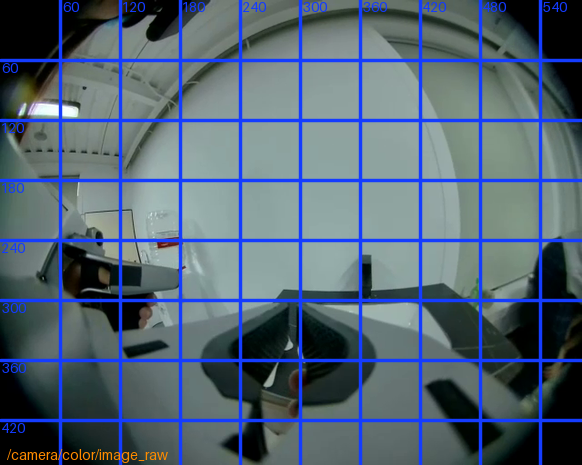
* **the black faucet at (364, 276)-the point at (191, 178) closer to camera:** the black faucet at (364, 276)
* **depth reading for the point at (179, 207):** 909 mm
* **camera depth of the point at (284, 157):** 601 mm
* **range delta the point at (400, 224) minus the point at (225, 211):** -270 mm
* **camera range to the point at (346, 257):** 563 mm
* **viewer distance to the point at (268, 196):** 647 mm
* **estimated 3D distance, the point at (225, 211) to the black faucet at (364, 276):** 771 mm
